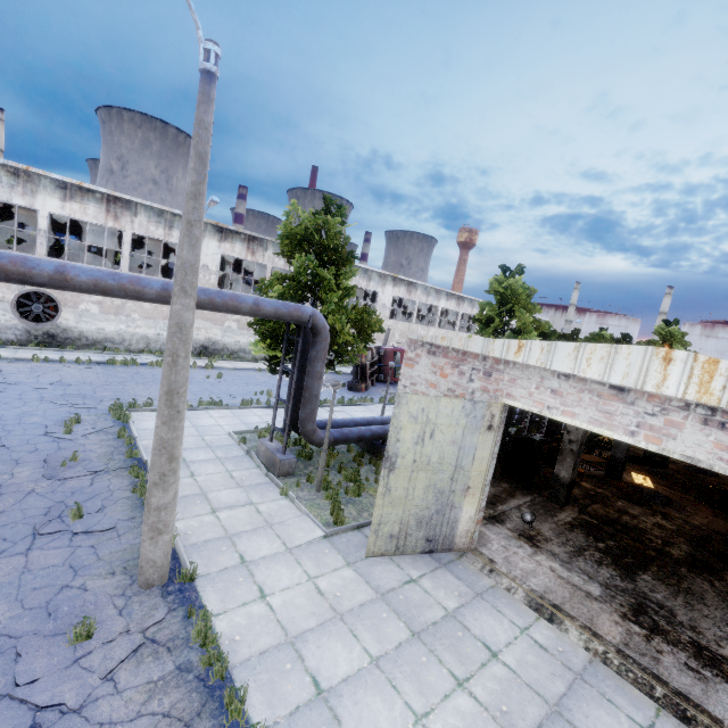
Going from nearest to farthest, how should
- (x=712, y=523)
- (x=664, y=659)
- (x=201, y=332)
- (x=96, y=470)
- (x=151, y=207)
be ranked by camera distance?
(x=664, y=659) < (x=96, y=470) < (x=712, y=523) < (x=151, y=207) < (x=201, y=332)

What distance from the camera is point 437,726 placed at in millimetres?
5086

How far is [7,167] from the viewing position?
19.7 metres

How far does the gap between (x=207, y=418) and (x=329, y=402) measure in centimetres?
709

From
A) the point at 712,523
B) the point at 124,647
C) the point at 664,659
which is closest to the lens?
the point at 124,647

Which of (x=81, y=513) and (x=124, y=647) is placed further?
(x=81, y=513)

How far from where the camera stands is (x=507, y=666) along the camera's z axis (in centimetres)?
623

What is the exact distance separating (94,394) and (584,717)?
18.7m

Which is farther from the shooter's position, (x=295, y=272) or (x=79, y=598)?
(x=295, y=272)

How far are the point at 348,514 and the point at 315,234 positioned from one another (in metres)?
9.23

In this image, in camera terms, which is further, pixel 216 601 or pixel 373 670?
pixel 216 601

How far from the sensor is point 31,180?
20312 millimetres

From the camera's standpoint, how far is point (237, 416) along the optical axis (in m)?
16.2

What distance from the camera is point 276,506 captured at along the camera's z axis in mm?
9750

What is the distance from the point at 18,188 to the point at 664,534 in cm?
3377

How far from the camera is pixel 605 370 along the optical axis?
6859 mm

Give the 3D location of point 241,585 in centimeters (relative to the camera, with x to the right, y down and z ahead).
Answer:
(-233, 421, 693)

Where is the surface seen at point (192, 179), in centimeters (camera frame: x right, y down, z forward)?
(-264, -285, 561)

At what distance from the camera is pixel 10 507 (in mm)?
7883

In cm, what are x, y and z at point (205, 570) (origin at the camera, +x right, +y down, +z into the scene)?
(-311, 404, 712)

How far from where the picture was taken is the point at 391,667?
19.1ft

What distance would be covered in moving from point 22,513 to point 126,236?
2106 cm

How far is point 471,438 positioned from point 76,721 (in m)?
7.70
